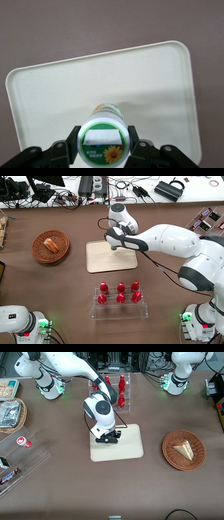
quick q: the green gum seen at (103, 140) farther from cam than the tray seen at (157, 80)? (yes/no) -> No.
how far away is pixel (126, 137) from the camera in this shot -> ~5.2 inches.
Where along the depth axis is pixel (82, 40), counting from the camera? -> ~11.2 inches.
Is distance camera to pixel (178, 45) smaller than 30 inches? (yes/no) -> Yes.
